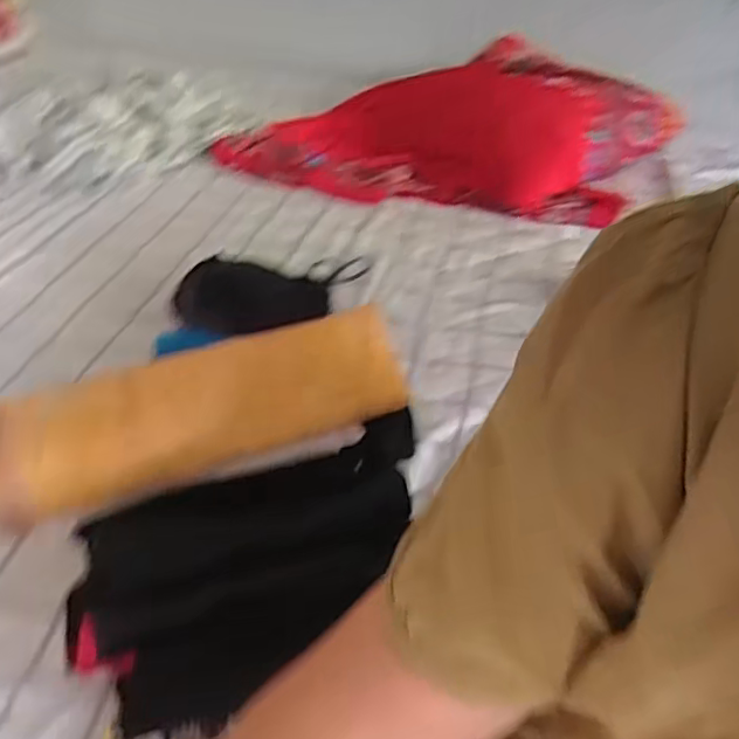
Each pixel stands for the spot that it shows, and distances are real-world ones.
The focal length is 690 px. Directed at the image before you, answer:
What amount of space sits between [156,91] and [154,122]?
66mm

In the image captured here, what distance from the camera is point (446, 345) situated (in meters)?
0.835

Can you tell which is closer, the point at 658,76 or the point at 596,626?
the point at 596,626

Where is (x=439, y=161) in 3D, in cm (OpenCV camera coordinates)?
(11.6, -34.6, 115.8)

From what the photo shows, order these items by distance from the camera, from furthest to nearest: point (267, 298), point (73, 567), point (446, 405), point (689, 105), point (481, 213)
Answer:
point (689, 105) > point (481, 213) > point (267, 298) > point (446, 405) > point (73, 567)

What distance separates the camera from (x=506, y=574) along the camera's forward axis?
21.8 cm

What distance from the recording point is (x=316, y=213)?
1051 millimetres

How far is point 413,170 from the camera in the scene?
113.9 centimetres

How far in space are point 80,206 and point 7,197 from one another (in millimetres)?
151

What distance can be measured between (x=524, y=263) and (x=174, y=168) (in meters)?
0.608

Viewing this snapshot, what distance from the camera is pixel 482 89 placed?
122.8 cm

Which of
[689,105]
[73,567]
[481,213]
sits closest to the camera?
[73,567]

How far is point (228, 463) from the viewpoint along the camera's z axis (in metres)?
0.497

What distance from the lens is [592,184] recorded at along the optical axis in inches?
44.42

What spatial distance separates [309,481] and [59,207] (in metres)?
0.772

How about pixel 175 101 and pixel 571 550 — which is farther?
pixel 175 101

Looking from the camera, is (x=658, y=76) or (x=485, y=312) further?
(x=658, y=76)

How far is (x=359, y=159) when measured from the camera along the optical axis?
3.766 ft

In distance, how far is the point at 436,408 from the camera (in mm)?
746

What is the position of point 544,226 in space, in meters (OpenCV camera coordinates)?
(0.267, -0.219, 1.060)

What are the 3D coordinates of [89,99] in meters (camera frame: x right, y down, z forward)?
(-0.432, -0.416, 1.072)

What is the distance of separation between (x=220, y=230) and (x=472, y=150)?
1.489 ft

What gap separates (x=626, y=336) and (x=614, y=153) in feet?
3.461
